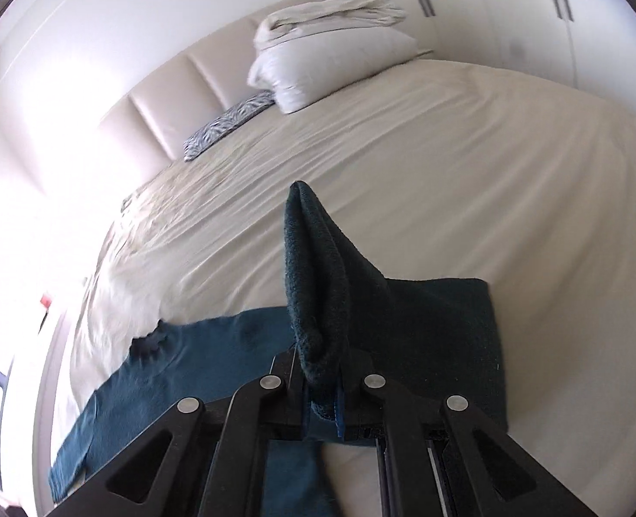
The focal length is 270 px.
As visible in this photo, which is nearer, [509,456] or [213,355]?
[509,456]

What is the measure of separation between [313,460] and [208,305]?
0.842 feet

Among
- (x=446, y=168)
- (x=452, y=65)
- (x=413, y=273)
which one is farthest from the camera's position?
(x=452, y=65)

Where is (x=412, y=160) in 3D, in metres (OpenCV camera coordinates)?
(0.138, -0.144, 0.362)

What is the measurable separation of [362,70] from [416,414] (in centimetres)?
96.2

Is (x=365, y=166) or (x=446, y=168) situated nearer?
(x=446, y=168)

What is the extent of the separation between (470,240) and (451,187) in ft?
0.28

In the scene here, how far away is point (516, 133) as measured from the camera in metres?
0.30

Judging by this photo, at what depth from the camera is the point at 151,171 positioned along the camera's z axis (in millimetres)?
1348

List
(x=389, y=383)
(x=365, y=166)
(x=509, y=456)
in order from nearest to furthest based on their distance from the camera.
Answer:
(x=509, y=456) < (x=389, y=383) < (x=365, y=166)

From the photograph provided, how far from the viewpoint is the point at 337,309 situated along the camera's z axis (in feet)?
0.30

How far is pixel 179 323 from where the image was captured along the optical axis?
36.1 centimetres

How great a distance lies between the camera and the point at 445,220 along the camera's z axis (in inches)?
10.73

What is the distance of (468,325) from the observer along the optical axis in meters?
0.18

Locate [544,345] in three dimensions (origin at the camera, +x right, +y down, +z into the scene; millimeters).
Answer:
(178, 68, 148)

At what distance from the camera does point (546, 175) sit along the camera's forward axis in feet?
0.75

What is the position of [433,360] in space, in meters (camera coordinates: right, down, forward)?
(0.084, 0.074, 0.175)

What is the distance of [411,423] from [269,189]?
0.49 metres

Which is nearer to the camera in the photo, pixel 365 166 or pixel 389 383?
pixel 389 383

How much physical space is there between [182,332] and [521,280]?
0.41 meters

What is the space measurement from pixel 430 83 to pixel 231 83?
1.14m

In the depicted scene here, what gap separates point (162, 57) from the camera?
1.05m

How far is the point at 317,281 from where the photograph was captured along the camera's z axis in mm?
101
